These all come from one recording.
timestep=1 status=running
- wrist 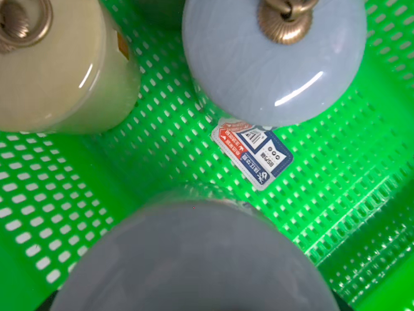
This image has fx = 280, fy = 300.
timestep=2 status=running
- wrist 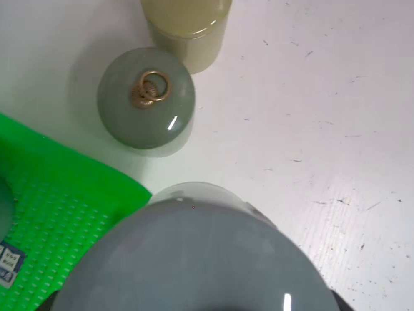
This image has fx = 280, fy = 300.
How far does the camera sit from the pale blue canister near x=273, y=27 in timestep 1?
roughly 10.9cm
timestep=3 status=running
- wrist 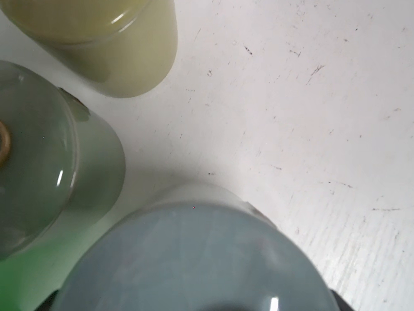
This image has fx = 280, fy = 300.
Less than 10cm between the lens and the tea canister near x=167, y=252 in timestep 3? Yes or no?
yes
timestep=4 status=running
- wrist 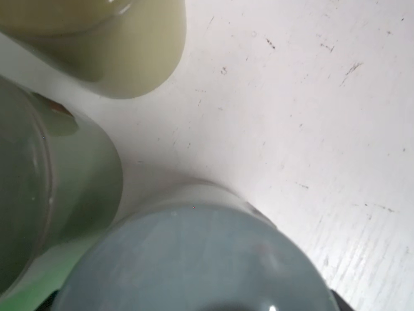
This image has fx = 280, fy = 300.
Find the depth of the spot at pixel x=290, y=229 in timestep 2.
roughly 30.2cm
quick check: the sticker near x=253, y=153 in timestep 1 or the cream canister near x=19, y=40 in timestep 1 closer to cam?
the cream canister
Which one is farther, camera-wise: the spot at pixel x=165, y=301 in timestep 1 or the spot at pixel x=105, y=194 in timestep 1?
the spot at pixel x=105, y=194 in timestep 1
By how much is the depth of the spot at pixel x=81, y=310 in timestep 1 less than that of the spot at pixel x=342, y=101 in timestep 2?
25.1cm
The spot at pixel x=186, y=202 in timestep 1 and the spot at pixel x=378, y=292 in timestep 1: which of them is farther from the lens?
the spot at pixel x=378, y=292 in timestep 1
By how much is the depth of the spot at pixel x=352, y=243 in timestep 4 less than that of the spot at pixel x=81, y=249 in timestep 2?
12.2cm
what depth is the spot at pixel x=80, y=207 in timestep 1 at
roughly 17.4cm
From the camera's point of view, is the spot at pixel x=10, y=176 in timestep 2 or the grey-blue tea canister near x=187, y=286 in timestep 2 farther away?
the spot at pixel x=10, y=176 in timestep 2
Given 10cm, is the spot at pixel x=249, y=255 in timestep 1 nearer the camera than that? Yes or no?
yes
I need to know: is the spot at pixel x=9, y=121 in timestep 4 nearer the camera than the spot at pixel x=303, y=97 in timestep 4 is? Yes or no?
yes
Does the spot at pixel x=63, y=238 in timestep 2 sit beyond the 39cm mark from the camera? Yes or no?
no
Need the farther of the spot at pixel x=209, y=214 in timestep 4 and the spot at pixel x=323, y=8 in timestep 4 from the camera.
the spot at pixel x=323, y=8 in timestep 4
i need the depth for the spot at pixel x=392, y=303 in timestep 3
roughly 18.8cm
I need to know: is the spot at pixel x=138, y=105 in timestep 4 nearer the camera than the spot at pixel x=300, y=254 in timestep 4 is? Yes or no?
no
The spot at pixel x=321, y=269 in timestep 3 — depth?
roughly 19.0cm
